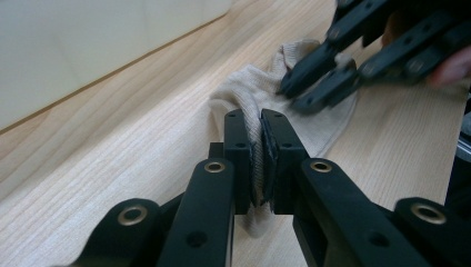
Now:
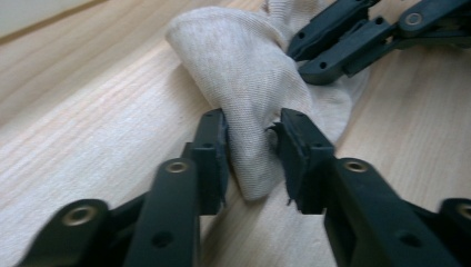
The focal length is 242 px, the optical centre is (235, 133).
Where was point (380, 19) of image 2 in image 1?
moved
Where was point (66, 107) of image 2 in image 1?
[154, 111]
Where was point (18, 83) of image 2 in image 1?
[126, 97]
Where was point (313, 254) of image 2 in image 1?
hidden
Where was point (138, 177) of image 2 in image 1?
[202, 153]
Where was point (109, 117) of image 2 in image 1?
[181, 117]
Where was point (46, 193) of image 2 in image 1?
[149, 160]
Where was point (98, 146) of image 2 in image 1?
[176, 134]
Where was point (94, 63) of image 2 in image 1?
[168, 84]
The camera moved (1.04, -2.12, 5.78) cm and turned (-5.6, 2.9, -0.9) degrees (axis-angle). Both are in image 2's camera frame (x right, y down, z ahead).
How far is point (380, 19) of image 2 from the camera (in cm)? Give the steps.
Same point in image 1: it moved, so can't triangulate
Depth by eye ≈ 10.2 cm
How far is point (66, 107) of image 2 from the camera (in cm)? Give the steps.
Same point in image 1: (154, 111)
Lens distortion: small
Corrected for the turn = (154, 111) rotated by (5.6, -2.9, 0.9) degrees = (139, 85)
Shift in x = 139 - 66 = 73 px
Pixels from centre = 139 - 235 = -96 px
Depth = (focal length * move right - pixels from centre * move ahead) / shift = (242 * 1.04 - (-96) * 5.78) / 73 = (251.68 - (-554.88)) / 73 = 806.56 / 73 = 11.0 cm
